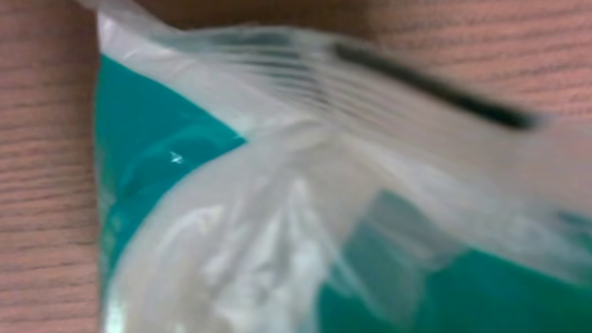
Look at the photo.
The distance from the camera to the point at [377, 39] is 8.3 cm.
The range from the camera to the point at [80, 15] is 7.6 cm.
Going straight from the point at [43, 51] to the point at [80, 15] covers 1.2 cm.
